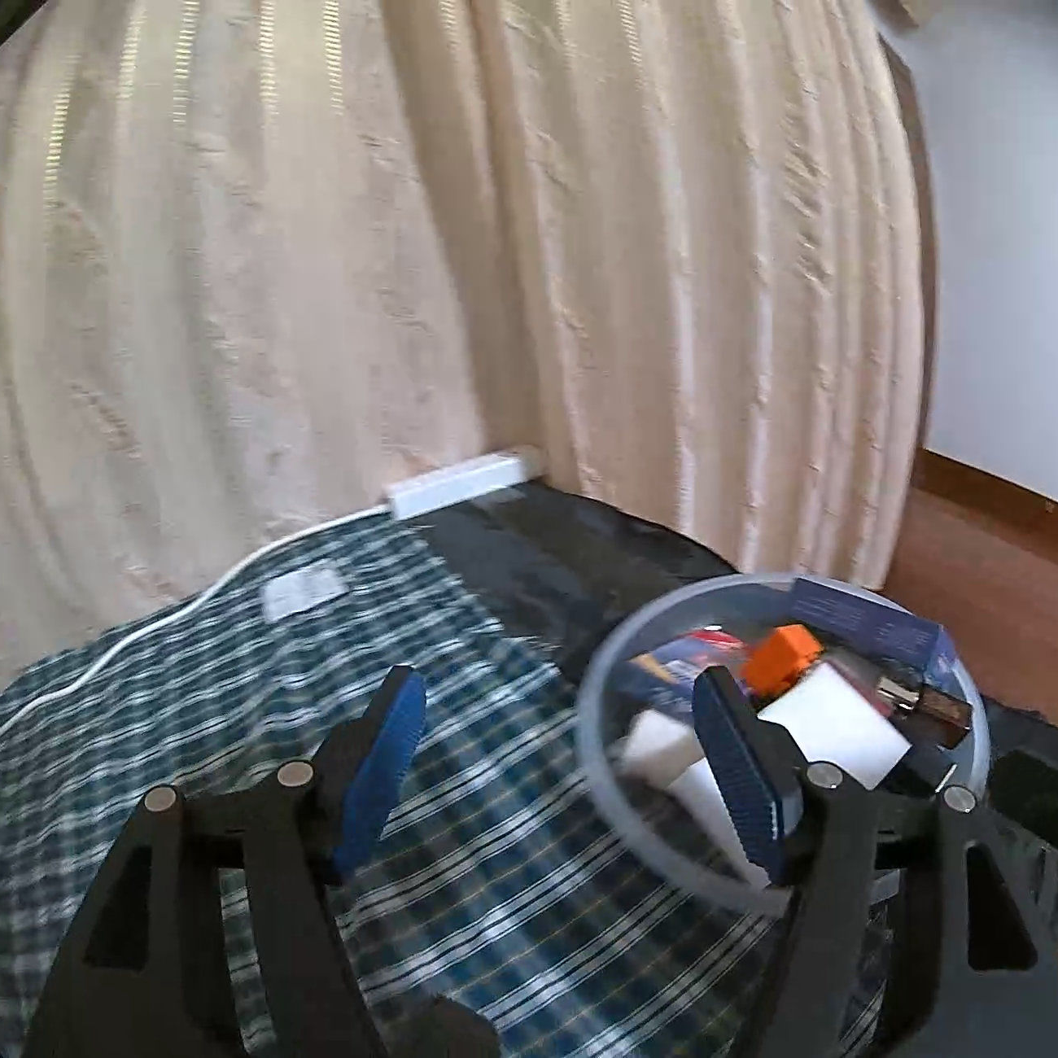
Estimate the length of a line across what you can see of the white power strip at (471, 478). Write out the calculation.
Physical span ≈ 18.2 cm
Edge pixels: (388, 505), (539, 457)
Span in the image = √((539 - 388)² + (505 - 457)²) = 158 px
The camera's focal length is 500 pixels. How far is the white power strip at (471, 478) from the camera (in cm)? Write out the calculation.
Distance from the camera = focal length × physical span / span in the image = 500 × 18.2 / 158 = 57.6 cm
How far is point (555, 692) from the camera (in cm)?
28.9
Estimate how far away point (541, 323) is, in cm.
46.2
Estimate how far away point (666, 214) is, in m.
0.45
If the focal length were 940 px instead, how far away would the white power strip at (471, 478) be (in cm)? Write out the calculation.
Distance from the camera = focal length × physical span / span in the image = 940 × 18.2 / 158 = 108.3 cm
